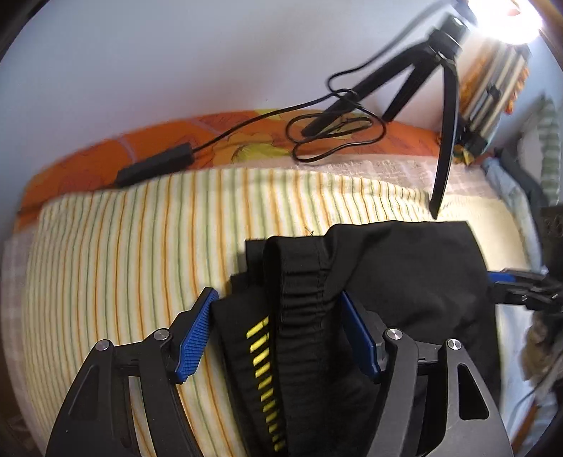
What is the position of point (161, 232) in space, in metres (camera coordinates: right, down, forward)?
(-0.077, 0.002, 0.125)

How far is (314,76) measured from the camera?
0.193 m

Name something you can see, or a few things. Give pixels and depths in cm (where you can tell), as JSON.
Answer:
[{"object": "elastic waistband", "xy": [299, 281], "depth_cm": 10.5}, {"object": "striped bedspread", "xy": [122, 247], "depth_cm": 11.5}, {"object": "orange sheet", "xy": [86, 164]}, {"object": "inline box", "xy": [153, 169], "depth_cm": 14.6}, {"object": "black tripod", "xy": [450, 105]}]

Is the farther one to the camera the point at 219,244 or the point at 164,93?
the point at 164,93

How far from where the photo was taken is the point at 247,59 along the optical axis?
157 mm

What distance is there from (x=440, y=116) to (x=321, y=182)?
325mm

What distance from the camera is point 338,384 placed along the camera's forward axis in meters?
0.092

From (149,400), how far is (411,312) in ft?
0.480

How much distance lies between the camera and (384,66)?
5.48 inches

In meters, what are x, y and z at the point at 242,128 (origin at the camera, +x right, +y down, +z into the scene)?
(-0.038, -0.098, 0.195)

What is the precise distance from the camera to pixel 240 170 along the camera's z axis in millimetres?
154

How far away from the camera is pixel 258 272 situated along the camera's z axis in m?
0.115

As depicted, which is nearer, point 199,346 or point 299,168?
point 199,346

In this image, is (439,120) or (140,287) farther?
(439,120)

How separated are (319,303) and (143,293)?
3.91 inches

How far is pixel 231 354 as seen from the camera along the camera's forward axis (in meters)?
0.090

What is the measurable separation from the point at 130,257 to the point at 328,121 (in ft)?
0.669

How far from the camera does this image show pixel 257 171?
0.157 metres
